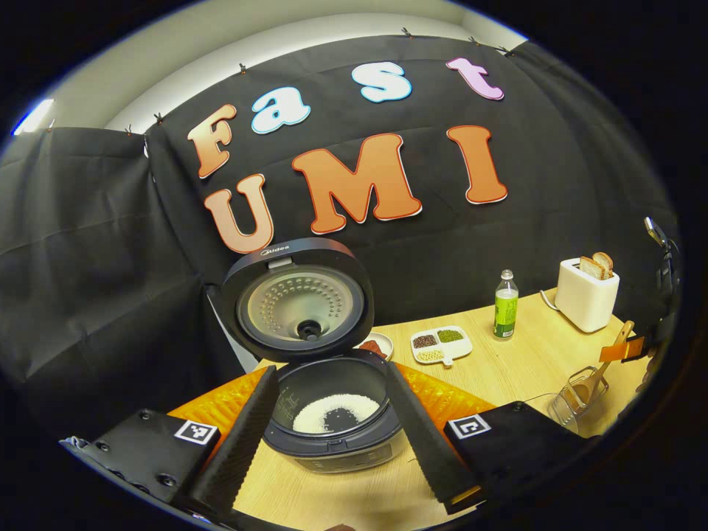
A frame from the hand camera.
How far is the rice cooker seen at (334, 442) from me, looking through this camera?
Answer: The depth is 8.4in.
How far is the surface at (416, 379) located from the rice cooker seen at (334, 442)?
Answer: Around 8.0in.
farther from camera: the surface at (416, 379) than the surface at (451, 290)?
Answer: No.
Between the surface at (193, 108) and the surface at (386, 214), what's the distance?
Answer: Somewhere around 41.1in.
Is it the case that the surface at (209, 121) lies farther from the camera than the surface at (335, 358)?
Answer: Yes.
